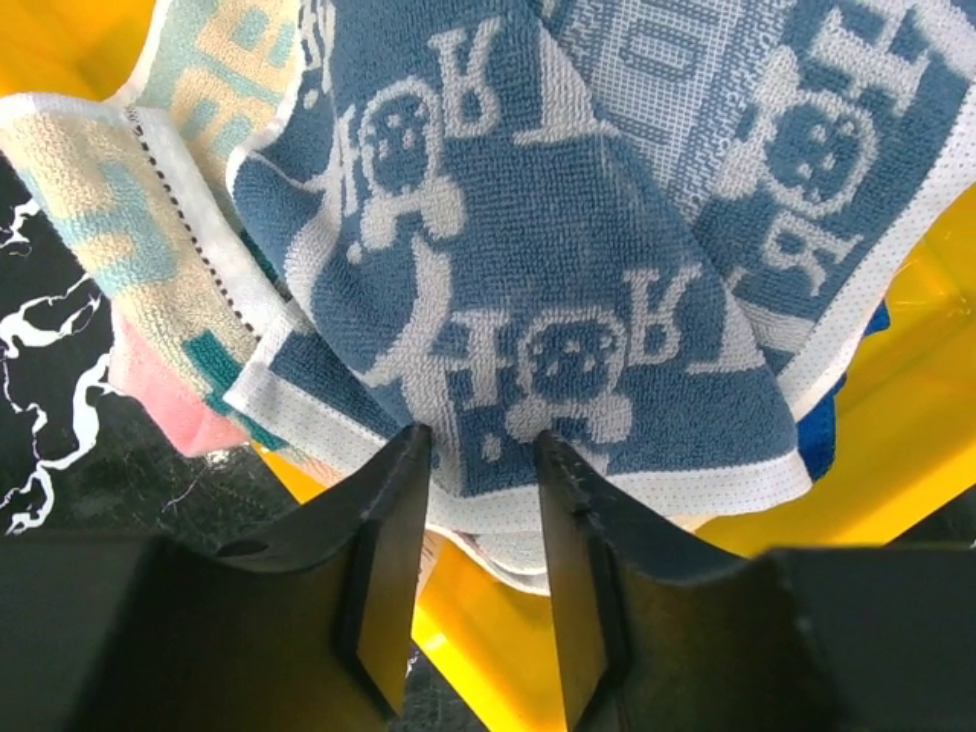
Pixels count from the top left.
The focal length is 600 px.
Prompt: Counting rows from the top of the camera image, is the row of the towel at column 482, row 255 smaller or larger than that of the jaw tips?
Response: smaller

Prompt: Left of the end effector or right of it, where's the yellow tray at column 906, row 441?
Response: right

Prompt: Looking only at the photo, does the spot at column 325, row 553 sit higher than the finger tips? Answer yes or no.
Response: no

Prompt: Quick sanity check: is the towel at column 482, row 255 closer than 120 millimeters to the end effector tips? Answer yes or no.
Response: yes

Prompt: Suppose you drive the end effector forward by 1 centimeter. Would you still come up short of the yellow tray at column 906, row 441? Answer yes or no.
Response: yes

